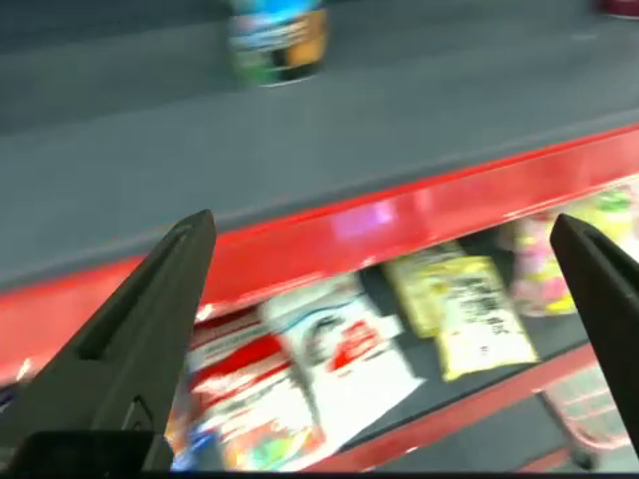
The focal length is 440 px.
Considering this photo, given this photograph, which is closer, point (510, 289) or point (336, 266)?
point (336, 266)

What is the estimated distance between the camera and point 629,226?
1.866 ft

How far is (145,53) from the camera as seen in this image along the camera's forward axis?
394 mm

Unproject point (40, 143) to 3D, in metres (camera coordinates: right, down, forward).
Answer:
(-0.181, -0.063, 0.298)

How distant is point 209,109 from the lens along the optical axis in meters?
0.315

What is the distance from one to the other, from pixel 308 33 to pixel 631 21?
0.327 m

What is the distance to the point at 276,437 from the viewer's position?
0.532 meters

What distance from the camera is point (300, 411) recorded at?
54.6 cm

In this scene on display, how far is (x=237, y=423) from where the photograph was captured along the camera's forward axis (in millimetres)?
536

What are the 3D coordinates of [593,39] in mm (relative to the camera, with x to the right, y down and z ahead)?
(243, -179, 370)

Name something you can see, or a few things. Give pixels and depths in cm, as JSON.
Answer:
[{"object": "green-blue can", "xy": [277, 39], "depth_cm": 31.0}]

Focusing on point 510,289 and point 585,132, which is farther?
point 510,289

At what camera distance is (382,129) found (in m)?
0.279

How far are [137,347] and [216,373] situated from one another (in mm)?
521

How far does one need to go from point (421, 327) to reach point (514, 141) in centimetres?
42.5

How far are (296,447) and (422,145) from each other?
16.56 inches

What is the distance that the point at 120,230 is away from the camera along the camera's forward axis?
22.8cm
